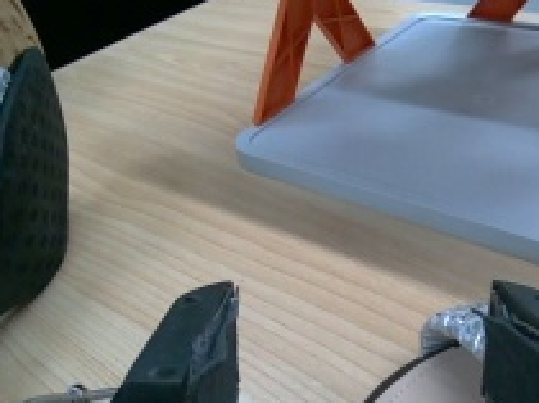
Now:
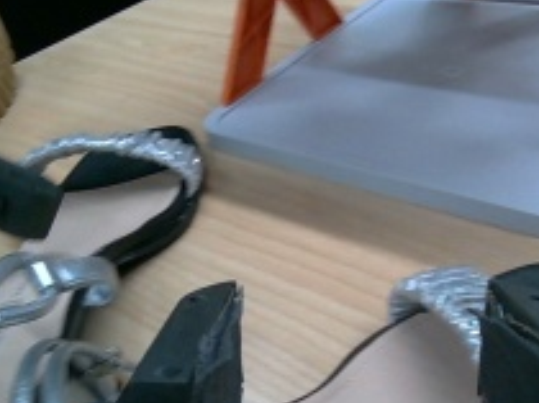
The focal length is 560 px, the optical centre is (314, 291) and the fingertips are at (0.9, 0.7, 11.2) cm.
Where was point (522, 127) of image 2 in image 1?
out of view
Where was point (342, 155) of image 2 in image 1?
[373, 180]
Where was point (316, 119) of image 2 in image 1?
[348, 143]
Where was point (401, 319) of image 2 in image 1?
[434, 352]
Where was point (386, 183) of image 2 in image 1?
[417, 211]
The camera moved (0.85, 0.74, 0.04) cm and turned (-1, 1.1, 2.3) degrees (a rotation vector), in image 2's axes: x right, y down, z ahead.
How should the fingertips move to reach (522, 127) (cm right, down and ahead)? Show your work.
Same point in image 1: out of view, so can't triangulate
Depth: about 30.8 cm
Right of the camera = (x - centre x) * depth / focal length = (522 - 314) * 30.8 / 560 = 11.4 cm
Down from the camera = (y - centre y) * depth / focal length = (127 - 291) * 30.8 / 560 = -9.0 cm
Offset = (right, down, depth) - fingertips = (11.4, -9.0, 30.8) - (0.9, 0.7, 11.2) = (10.5, -9.7, 19.6) cm
Between the fingers? no
